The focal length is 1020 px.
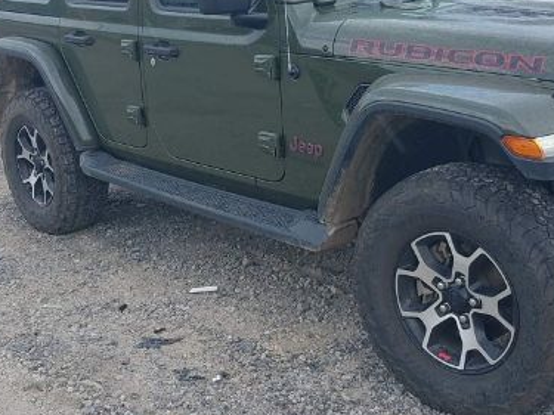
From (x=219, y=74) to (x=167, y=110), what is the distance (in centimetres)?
52

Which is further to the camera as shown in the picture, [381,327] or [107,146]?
[107,146]

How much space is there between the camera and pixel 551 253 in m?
3.34

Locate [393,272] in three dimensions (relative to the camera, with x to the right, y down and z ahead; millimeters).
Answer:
(435, 240, 3816)

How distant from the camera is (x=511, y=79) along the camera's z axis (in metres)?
3.49

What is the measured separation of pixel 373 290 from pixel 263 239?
6.60 ft

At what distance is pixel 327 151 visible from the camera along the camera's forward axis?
4.21m

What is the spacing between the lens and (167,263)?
18.6 ft

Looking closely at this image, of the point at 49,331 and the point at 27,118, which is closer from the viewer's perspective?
the point at 49,331

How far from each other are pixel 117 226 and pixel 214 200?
1.65m

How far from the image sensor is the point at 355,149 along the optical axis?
12.7 feet

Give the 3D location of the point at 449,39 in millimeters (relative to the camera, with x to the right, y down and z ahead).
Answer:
(636, -619, 3706)

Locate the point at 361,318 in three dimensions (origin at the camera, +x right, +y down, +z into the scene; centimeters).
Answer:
(33, 43, 398)

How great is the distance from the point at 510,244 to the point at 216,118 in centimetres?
179

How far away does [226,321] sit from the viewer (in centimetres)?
487

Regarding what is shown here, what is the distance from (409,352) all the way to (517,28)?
1.26m

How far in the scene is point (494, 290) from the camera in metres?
3.64

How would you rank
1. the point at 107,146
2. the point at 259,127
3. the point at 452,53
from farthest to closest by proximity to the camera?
the point at 107,146 → the point at 259,127 → the point at 452,53

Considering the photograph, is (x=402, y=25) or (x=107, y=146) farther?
(x=107, y=146)

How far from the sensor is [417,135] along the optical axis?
13.1 feet

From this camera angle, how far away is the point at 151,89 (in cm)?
509

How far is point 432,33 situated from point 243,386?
1.62 meters

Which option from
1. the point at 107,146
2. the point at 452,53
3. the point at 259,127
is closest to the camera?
the point at 452,53
